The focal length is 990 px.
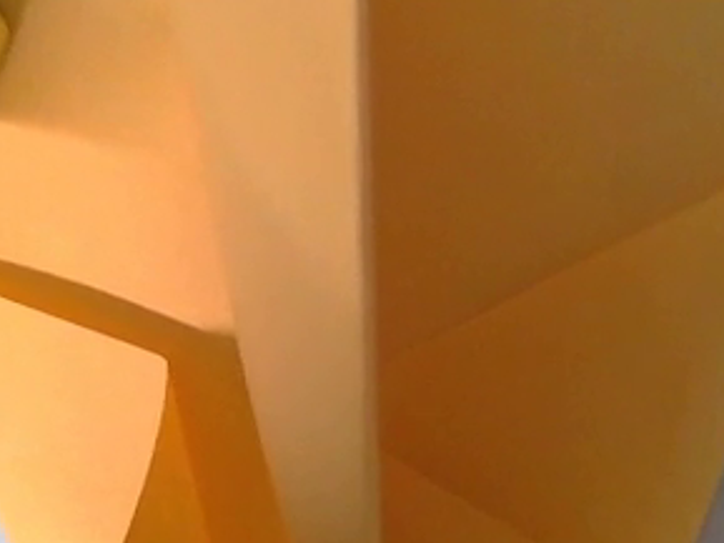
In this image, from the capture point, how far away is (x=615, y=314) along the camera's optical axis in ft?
0.30

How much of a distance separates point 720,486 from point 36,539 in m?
0.08

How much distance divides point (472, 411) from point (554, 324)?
0.01m

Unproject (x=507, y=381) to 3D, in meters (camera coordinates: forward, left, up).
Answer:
(0.095, -0.014, -0.011)

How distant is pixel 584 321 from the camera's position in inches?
3.61

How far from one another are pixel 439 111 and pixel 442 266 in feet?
0.05

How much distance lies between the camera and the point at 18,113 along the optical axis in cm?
11.2

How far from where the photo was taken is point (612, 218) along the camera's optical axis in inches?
3.54

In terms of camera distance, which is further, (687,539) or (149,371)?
(149,371)

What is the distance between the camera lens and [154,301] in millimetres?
111

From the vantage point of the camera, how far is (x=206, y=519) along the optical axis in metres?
0.11

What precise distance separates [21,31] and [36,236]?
0.94 inches

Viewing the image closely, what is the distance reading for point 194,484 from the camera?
107 mm

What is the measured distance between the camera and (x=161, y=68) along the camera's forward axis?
4.14 inches

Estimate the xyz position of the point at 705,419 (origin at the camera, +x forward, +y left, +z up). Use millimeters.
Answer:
(89, -30, -13)

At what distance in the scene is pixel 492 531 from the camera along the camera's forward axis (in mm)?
97

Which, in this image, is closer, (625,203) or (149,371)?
(625,203)

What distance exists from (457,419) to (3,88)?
0.210 ft

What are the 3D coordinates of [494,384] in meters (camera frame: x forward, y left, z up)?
(0.096, -0.012, -0.011)
